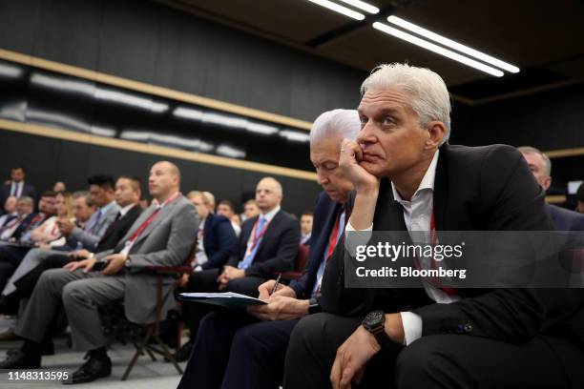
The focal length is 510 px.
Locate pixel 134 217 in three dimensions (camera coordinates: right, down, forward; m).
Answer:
(-1.19, 0.18, 3.83)

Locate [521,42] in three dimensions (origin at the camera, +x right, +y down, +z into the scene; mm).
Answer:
(3766, -2498, 8312)

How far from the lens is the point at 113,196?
4.50 m

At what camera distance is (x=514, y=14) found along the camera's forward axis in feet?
24.1

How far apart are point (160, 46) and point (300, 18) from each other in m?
2.37

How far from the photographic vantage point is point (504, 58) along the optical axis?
29.5 ft

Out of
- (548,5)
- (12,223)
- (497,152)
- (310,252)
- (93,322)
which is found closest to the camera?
(497,152)

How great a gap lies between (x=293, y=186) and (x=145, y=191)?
9.56 ft

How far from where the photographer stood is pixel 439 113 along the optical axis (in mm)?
1223

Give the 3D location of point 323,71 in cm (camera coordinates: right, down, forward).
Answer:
(64, -249, 1020)

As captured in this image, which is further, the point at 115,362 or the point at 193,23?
the point at 193,23

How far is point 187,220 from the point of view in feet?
11.2

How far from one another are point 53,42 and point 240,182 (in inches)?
145

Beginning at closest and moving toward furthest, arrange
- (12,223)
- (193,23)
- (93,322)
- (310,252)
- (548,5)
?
(310,252) → (93,322) → (12,223) → (548,5) → (193,23)

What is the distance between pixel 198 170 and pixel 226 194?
658 millimetres

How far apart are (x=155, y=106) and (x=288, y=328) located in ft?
24.5

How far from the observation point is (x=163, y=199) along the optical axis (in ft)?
12.2

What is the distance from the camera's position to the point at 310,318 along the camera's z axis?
49.0 inches

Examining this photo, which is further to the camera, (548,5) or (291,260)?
(548,5)

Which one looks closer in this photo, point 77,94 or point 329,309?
point 329,309

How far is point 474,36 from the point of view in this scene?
26.8 feet

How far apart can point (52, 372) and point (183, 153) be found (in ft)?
19.2

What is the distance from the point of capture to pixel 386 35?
8.33 m
